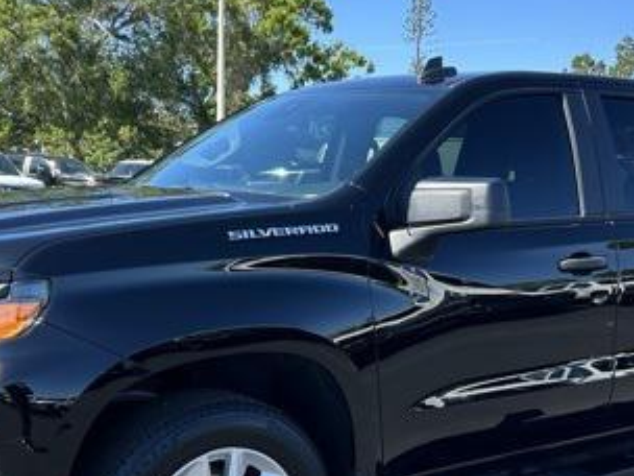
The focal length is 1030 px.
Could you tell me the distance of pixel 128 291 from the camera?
3.01 metres

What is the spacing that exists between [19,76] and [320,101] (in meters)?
31.3

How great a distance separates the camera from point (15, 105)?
3492 centimetres

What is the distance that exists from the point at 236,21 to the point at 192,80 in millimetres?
3011

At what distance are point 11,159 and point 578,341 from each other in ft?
80.6

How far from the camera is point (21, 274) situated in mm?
2881

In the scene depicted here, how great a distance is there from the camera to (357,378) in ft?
11.2

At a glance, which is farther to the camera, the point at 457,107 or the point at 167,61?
the point at 167,61

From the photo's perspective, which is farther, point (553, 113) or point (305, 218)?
point (553, 113)

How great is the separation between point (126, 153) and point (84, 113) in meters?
1.80

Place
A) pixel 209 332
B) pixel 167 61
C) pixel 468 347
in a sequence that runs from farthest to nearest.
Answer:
pixel 167 61 > pixel 468 347 > pixel 209 332

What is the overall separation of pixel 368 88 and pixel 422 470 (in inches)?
64.5

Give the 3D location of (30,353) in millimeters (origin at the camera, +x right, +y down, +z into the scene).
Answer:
(-790, 320, 2849)

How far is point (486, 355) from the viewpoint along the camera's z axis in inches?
147

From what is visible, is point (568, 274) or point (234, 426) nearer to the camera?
point (234, 426)

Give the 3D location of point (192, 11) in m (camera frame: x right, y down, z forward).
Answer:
(-4.08, -7.42, 35.04)

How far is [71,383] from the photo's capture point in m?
2.88

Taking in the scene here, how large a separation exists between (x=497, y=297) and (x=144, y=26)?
32.3 m

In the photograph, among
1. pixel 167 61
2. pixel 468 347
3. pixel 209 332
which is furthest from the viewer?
pixel 167 61

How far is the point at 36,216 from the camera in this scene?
3.31 m

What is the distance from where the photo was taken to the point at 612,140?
4.39 meters

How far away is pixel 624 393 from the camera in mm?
4265

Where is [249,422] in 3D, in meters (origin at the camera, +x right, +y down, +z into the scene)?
(-0.21, 0.57, 3.18)
